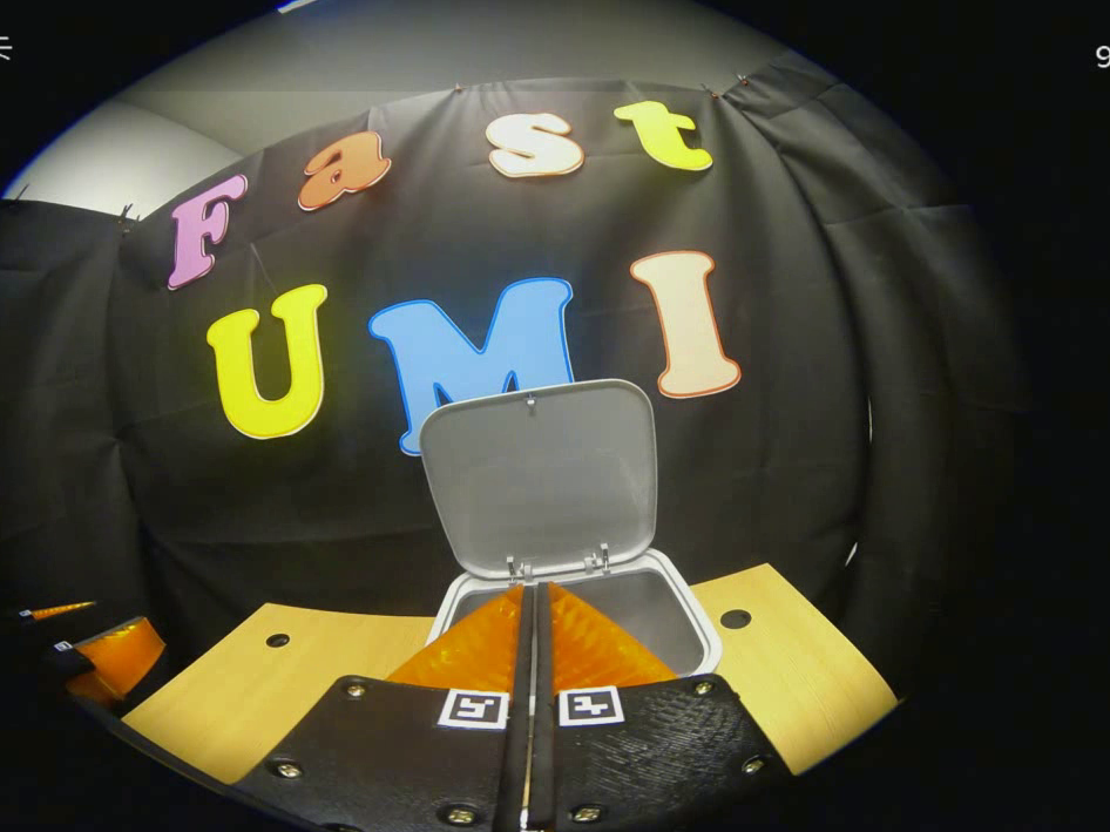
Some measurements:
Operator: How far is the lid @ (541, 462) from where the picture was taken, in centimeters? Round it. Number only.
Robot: 30
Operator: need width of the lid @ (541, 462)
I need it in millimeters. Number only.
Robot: 193
